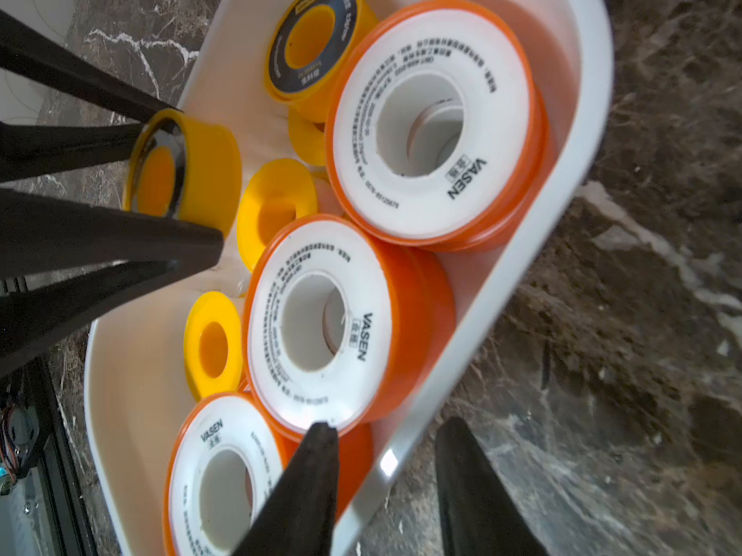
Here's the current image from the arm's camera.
As seen in the photo, from the gripper the yellow spool at <187, 168> is off to the left.
With respect to the yellow spool at <187, 168>, the sealing tape spool at <469, 129> is positioned to the right in the frame.
Gripper direction (vertical, image) to get closer to the sealing tape spool at <469, 129>: up.
